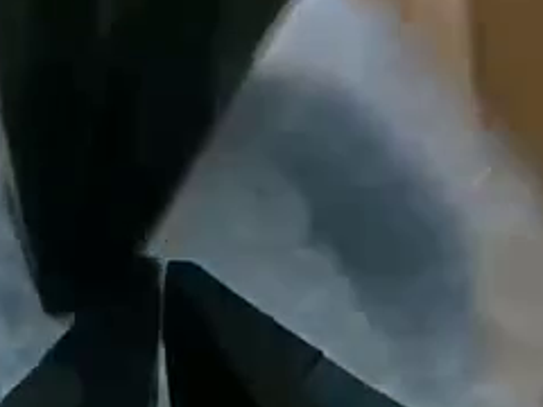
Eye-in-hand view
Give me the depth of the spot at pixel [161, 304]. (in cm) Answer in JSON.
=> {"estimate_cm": 9.3}
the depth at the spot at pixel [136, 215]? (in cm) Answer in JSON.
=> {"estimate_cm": 7.7}
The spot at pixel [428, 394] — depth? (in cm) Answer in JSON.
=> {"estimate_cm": 19.0}
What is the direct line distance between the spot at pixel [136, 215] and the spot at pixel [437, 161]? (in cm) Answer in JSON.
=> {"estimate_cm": 13.3}
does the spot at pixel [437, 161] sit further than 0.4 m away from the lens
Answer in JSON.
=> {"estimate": false}
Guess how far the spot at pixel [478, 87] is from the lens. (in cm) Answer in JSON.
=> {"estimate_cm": 20.2}
